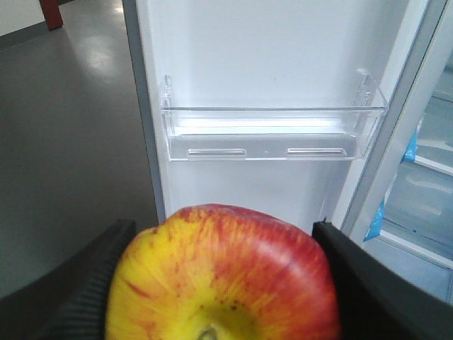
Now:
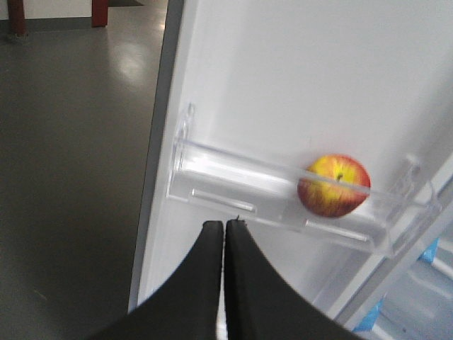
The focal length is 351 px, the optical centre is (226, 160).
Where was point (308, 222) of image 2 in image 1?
[289, 149]
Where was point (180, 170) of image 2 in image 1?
[174, 136]
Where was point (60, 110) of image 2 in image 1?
[46, 120]
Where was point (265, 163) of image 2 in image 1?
[244, 110]
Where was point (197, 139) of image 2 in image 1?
[180, 104]
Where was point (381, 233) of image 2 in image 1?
[353, 142]
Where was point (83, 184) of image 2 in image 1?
[91, 183]
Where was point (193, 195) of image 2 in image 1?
[191, 153]
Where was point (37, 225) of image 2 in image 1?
[61, 231]
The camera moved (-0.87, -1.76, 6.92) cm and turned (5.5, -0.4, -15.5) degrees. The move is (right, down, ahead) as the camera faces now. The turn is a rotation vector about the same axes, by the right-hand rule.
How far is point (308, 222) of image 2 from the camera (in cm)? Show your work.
Same point in image 1: (289, 149)
Lens distortion: small
Corrected for the turn = (289, 149) rotated by (-5.5, 0.4, 15.5) degrees = (288, 200)
Disparity in y = 200 − 222 = -22 px
Pixels from centre = 200 − 160 = 40 px
Depth = (focal length × move down − pixels from centre × move ahead) ÷ disparity = (351 × (-1.76) − 40 × 6.92) ÷ (-22) = (-617.76 − 276.8) ÷ (-22) = -894.56 ÷ (-22) = 40.7 cm
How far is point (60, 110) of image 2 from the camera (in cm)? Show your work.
Same point in image 1: (46, 120)
Lens distortion: small
Corrected for the turn = (46, 120) rotated by (-5.5, 0.4, 15.5) degrees = (64, 108)
Disparity in x = 64 − 60 = 4 px, too small to triangulate
Estimated depth ≈ 239.8 cm
